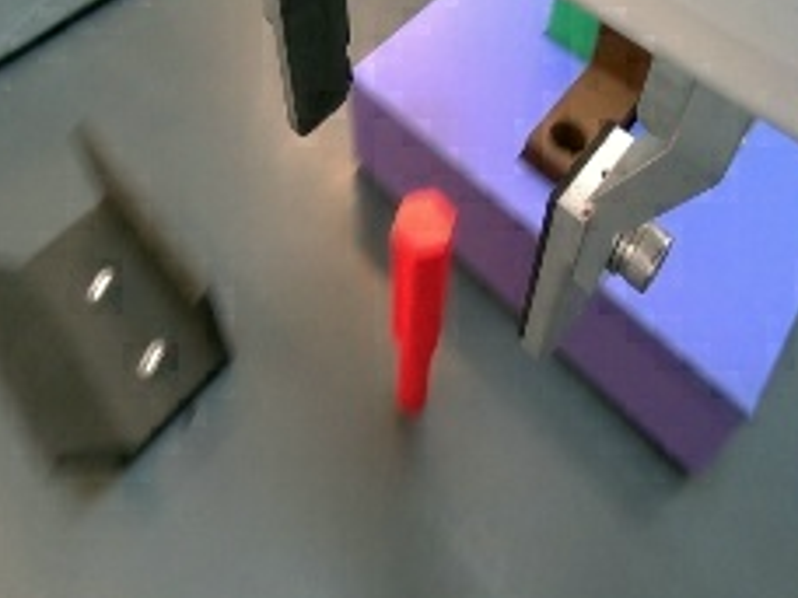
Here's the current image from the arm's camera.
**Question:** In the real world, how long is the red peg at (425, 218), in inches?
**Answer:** It's about 3.5 in long.

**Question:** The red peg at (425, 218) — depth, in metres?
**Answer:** Looks like 0.194 m.

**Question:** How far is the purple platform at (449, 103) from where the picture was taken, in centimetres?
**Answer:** Its depth is about 29.0 cm.

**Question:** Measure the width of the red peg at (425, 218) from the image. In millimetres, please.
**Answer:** Around 19 mm across.

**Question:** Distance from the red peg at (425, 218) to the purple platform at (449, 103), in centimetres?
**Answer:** The distance is about 11.4 cm.

